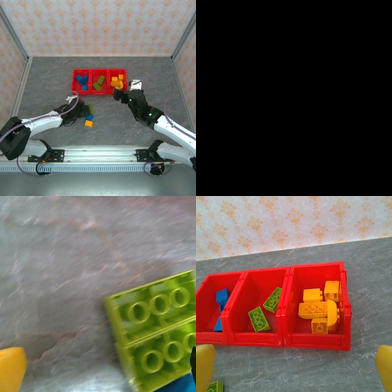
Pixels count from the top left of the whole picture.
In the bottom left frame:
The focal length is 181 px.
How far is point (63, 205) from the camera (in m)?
0.131
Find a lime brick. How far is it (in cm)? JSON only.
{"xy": [159, 332], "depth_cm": 11.6}
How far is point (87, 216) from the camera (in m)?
0.135
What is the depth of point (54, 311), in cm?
12.1
